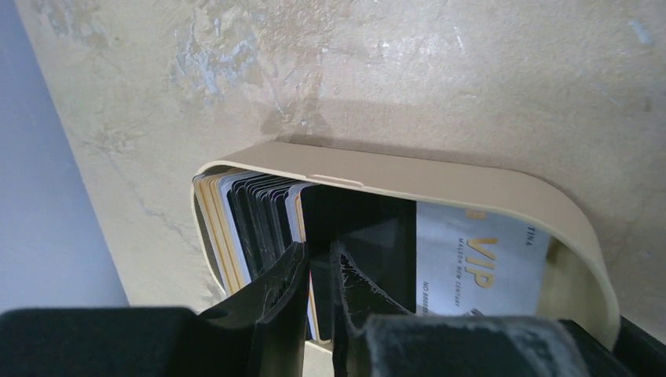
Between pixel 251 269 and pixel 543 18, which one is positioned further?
pixel 251 269

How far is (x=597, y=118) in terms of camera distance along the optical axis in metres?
0.116

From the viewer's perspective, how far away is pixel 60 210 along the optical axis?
0.386 metres

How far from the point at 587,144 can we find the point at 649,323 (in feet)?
0.257

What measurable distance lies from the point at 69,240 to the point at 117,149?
19.6 cm

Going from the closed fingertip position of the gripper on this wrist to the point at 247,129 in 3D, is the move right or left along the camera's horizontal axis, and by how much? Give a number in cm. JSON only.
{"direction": "left", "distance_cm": 4.7}

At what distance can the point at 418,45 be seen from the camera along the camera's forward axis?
136mm

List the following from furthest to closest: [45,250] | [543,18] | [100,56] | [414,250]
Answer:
[45,250] > [100,56] > [414,250] > [543,18]

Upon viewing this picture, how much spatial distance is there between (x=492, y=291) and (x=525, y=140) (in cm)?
6.7

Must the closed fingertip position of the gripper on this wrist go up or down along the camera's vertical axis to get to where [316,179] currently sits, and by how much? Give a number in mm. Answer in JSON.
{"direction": "up", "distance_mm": 30}

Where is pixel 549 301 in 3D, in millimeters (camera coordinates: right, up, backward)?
(85, -44, -134)

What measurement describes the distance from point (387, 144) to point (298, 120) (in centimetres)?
5.2

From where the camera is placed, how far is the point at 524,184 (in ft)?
0.404

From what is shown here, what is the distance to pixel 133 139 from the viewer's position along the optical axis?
27.2 centimetres

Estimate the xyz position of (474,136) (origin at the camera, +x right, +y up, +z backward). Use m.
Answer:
(0.056, 0.023, -0.139)

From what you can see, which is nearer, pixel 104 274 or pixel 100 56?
pixel 100 56

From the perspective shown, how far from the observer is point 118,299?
0.475 metres

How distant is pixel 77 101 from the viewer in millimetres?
295

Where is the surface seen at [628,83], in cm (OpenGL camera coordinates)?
(9.4, 3.5, -10.8)

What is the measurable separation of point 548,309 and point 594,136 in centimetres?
7.0

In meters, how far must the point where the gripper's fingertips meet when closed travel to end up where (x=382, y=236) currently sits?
0.030

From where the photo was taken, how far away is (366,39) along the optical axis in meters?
0.146

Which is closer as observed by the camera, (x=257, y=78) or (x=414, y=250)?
(x=414, y=250)

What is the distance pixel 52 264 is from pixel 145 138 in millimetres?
258

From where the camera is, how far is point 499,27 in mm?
120

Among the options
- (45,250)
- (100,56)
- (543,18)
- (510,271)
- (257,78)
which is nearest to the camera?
(543,18)

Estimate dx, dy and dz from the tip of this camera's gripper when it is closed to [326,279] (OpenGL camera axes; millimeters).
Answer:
(2, -15, -6)
